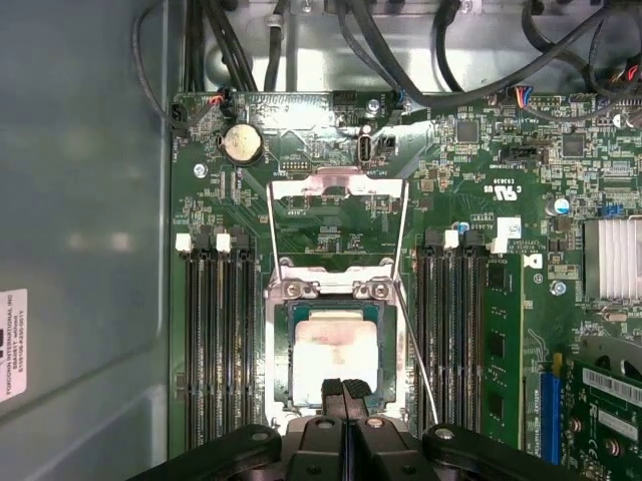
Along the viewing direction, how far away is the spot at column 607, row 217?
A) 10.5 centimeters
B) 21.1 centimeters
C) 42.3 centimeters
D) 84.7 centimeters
B
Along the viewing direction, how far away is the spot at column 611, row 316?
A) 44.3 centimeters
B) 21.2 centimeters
B
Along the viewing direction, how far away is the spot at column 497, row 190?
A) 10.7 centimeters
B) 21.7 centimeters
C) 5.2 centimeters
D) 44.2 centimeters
B
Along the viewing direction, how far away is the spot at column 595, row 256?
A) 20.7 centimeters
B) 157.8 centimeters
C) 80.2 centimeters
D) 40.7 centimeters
A
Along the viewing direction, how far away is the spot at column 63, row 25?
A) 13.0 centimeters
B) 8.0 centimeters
A
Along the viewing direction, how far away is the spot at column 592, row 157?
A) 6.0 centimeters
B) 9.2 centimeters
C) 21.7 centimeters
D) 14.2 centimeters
C
